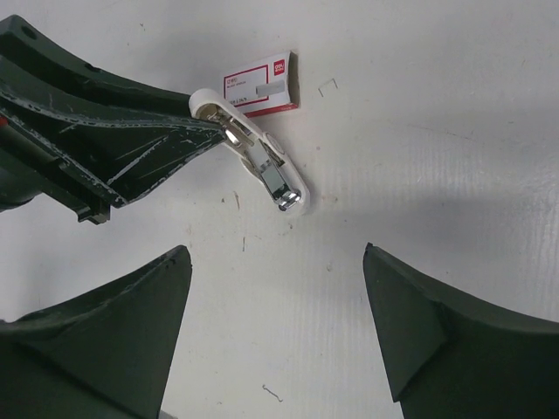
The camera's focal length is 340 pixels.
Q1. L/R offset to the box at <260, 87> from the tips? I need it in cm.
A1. Best guess: 1.4 centimetres to the left.

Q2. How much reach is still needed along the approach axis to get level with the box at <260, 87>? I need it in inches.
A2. 6.0 inches or so.

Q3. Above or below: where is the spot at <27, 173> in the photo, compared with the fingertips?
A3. The spot at <27, 173> appears above the fingertips in the photo.

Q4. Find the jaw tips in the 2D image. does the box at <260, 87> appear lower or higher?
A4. The box at <260, 87> is higher in the 2D image.

